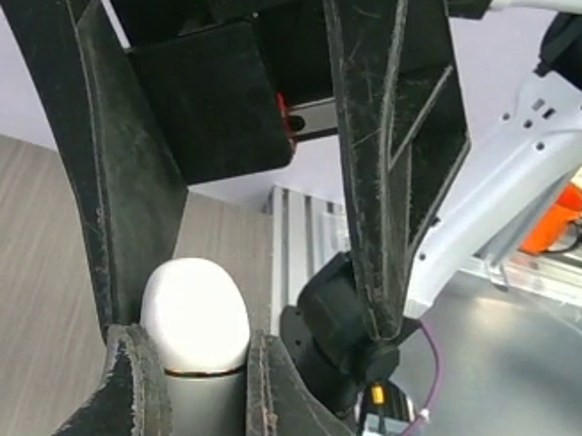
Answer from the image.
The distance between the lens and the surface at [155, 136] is 21.1 centimeters.
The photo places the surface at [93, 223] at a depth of 17.1 centimeters.
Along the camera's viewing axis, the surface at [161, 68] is 20.4 centimeters out.
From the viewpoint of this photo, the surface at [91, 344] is 58.3 centimeters away.
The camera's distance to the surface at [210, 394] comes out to 13.3 centimeters.
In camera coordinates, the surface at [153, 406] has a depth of 9.9 centimeters.
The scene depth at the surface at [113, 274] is 16.8 centimeters.
